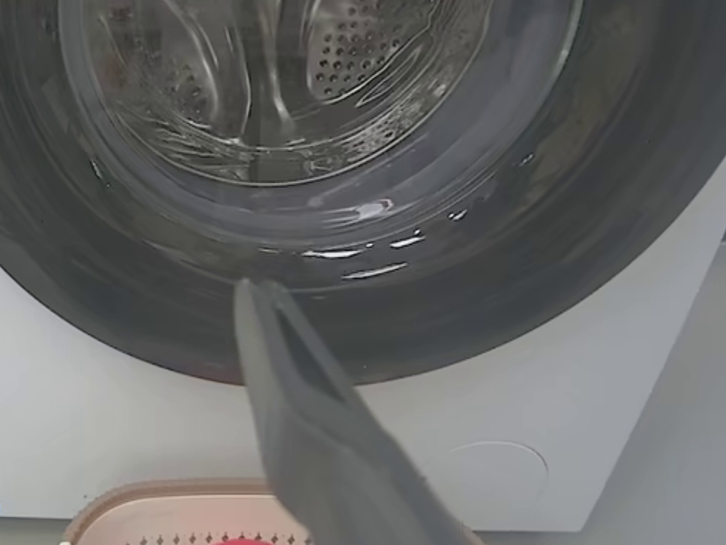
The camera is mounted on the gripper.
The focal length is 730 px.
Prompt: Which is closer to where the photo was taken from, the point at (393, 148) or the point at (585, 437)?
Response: The point at (393, 148)

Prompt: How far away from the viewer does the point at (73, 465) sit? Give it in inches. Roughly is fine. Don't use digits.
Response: Twenty-three inches

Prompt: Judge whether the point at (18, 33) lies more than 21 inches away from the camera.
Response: No

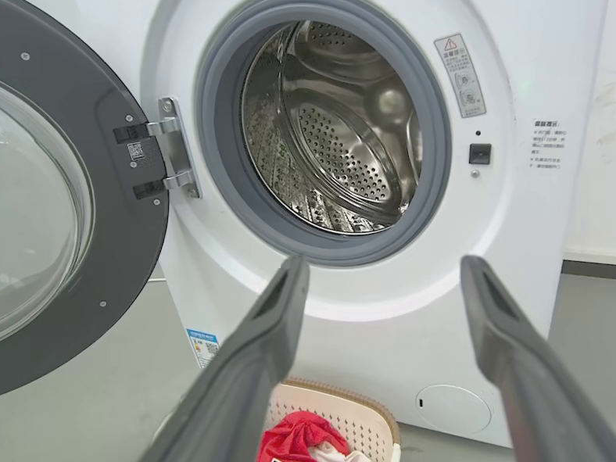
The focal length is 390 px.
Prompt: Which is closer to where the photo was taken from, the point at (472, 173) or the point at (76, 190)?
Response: The point at (472, 173)

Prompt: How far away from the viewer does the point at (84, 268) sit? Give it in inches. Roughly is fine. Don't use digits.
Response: Twenty-one inches

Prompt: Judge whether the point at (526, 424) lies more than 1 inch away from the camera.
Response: Yes

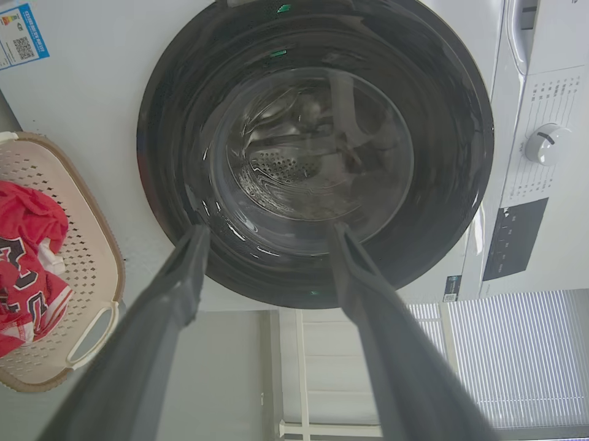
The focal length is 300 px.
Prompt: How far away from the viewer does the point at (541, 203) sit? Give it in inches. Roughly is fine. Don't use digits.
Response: Nineteen inches

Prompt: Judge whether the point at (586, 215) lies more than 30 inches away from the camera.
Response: No

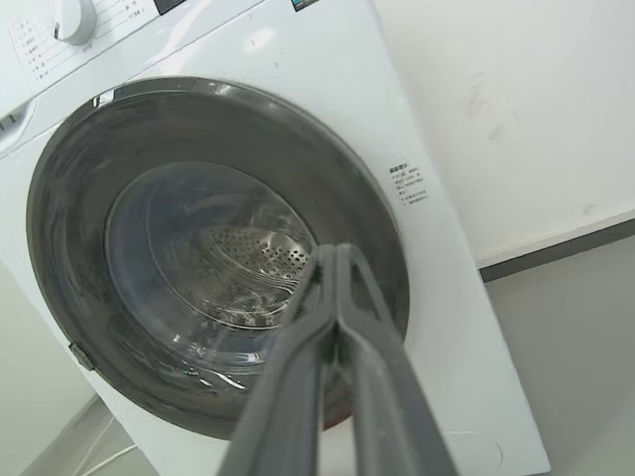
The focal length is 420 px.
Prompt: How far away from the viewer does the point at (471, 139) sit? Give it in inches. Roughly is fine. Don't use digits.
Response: Thirty-nine inches

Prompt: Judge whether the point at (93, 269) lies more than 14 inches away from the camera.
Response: Yes

